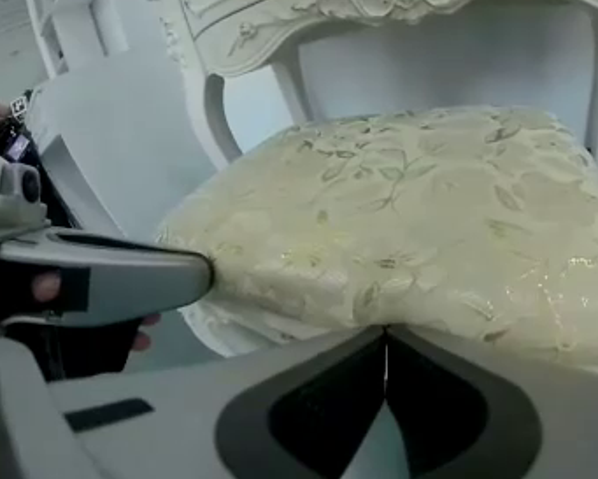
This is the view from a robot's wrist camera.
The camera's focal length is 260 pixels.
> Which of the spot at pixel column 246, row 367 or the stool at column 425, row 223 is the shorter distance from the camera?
The spot at pixel column 246, row 367
